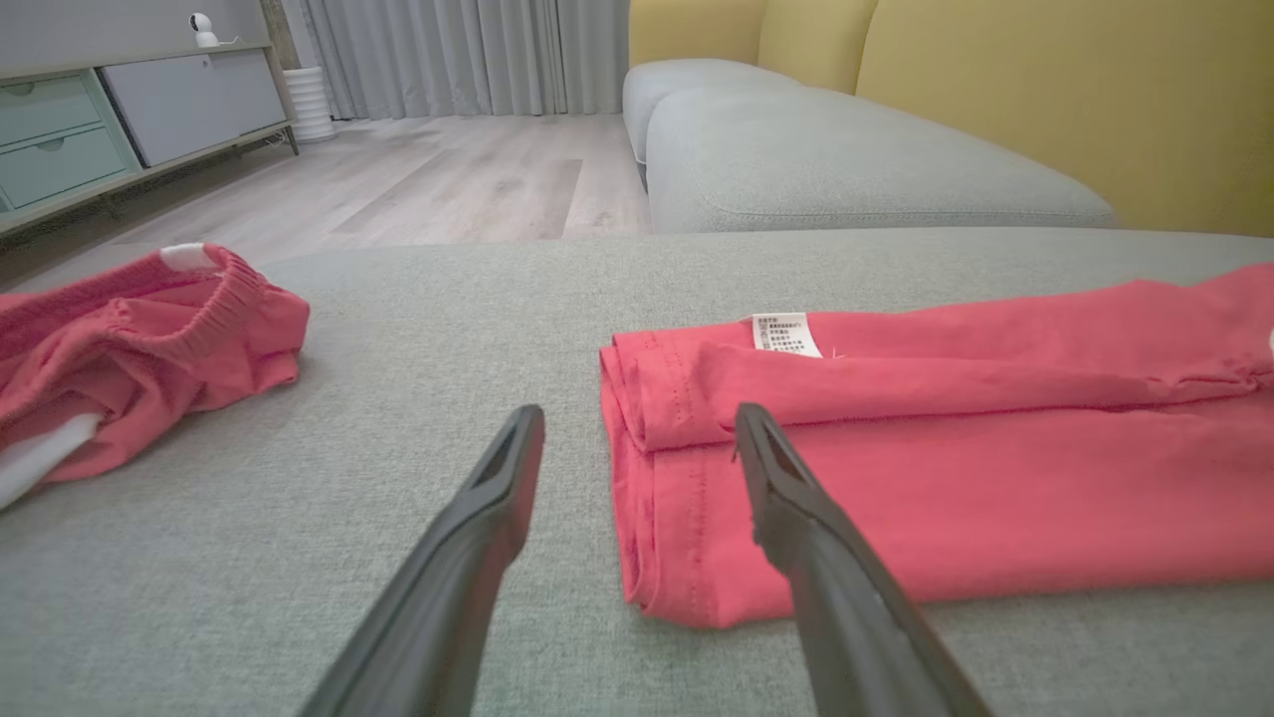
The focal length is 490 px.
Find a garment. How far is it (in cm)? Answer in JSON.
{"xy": [165, 337], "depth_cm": 17.7}
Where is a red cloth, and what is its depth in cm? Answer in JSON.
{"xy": [1032, 434], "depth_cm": 17.6}
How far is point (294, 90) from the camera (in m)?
2.439
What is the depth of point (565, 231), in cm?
146.3
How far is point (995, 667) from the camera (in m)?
0.130
